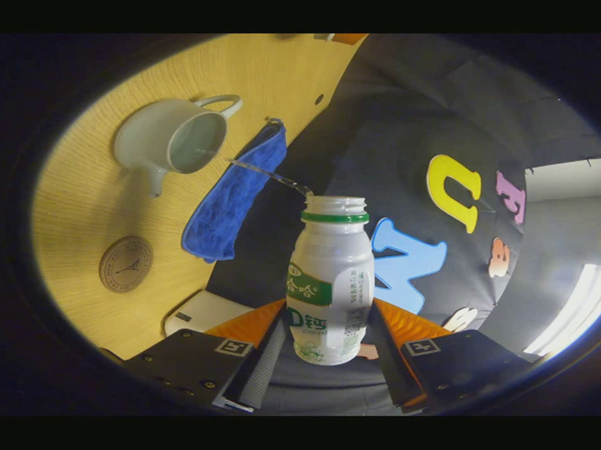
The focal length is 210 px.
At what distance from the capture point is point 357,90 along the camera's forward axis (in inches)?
24.93

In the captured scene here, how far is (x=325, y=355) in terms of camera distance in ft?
0.378

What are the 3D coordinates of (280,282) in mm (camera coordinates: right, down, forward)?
(-56, 175, 541)

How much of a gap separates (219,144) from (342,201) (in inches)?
6.14

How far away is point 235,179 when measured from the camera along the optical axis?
1.219 ft

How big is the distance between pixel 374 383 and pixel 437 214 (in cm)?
65.9

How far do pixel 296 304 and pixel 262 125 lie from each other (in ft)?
1.291

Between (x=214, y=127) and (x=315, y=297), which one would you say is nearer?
(x=315, y=297)

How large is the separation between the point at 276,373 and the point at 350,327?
19.34 inches

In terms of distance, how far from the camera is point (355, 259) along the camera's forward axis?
10.6 centimetres

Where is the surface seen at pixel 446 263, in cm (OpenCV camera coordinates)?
(48.6, 13.2, 55.1)

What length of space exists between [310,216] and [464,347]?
0.109m

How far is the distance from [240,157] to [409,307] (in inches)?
25.58

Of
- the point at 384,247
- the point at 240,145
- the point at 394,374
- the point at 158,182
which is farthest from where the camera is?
the point at 384,247

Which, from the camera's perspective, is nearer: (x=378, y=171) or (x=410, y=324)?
(x=410, y=324)

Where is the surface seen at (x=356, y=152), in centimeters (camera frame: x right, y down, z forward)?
(18.3, -28.2, 63.6)

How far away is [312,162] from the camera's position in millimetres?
650

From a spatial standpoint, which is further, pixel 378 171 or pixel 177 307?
pixel 378 171

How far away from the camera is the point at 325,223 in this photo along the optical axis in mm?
106

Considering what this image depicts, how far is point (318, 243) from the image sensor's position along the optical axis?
0.108m

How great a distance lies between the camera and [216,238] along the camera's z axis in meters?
0.397

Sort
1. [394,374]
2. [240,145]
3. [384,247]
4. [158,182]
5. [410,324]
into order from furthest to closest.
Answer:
[384,247], [240,145], [158,182], [410,324], [394,374]

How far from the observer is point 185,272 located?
14.10 inches
